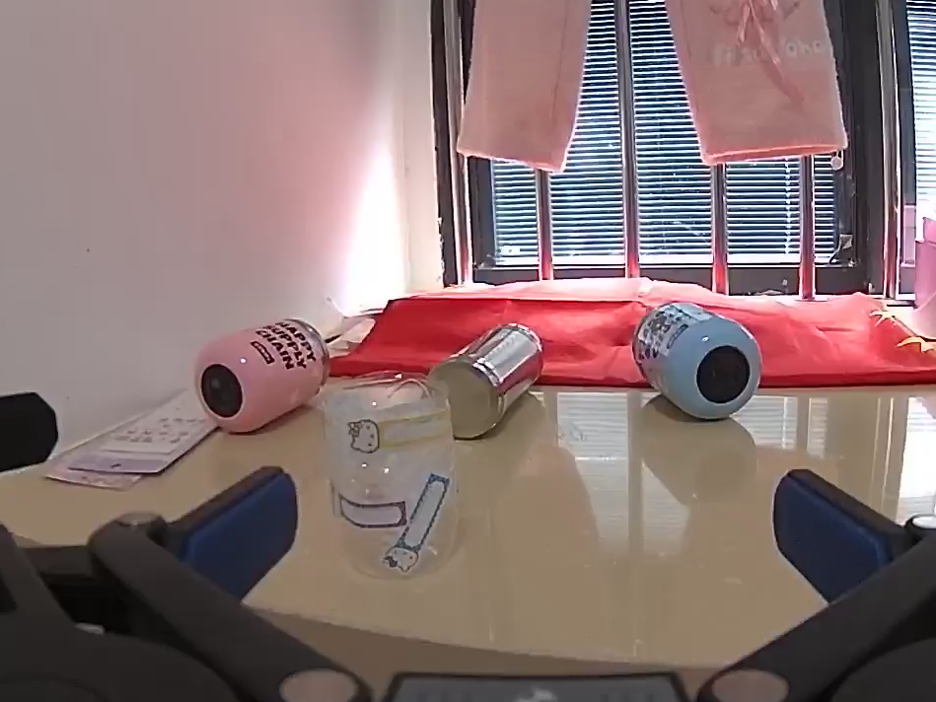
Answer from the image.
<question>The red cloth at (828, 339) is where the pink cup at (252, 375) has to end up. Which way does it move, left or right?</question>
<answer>Right.</answer>
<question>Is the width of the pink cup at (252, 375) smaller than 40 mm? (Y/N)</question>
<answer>N.</answer>
